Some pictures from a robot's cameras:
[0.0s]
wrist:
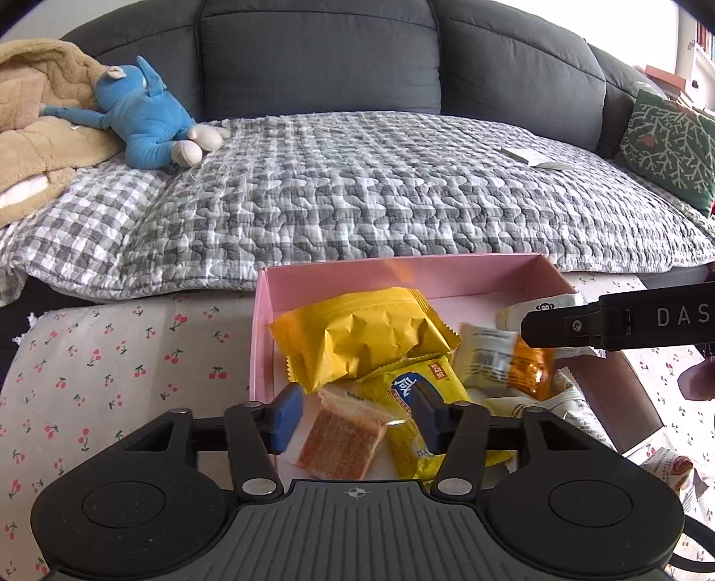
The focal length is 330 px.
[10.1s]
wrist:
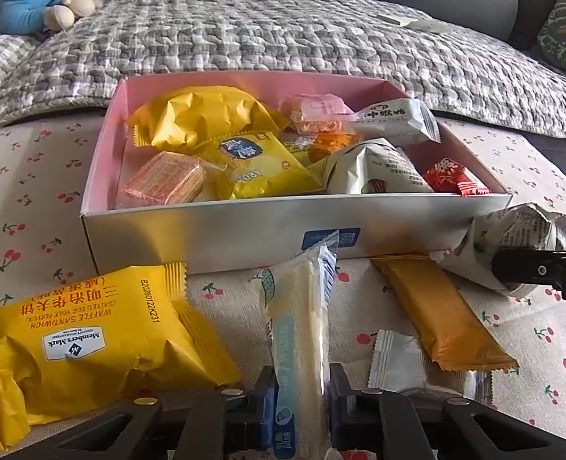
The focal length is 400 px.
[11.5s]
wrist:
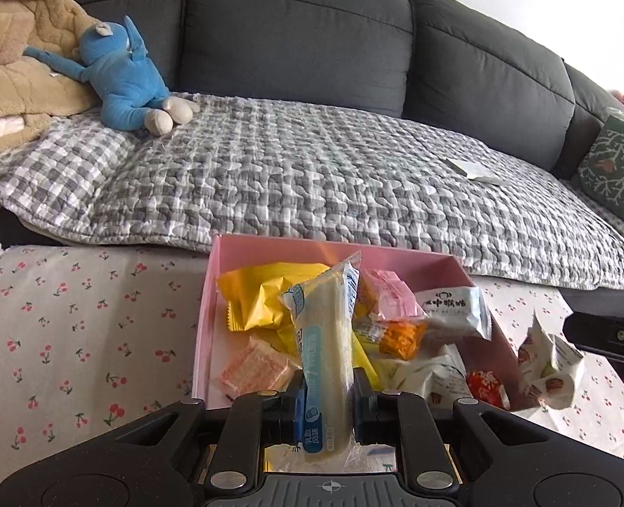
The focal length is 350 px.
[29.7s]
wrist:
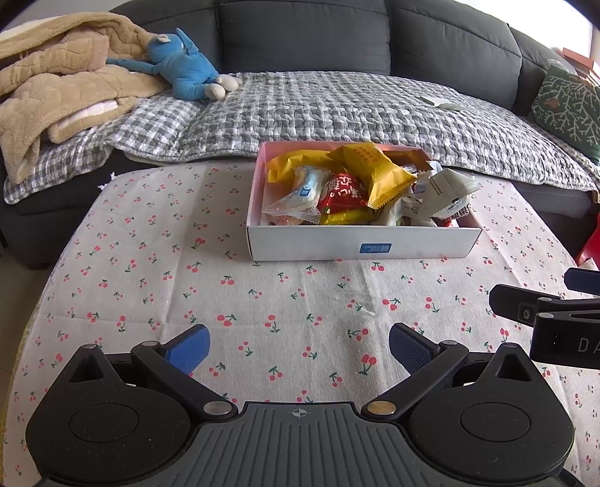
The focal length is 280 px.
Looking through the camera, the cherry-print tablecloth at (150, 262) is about 29 cm away.
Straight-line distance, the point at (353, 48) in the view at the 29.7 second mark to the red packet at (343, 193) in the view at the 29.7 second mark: 75 cm.
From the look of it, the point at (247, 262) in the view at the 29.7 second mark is 29 cm from the camera.
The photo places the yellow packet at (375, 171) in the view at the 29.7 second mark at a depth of 27 cm.
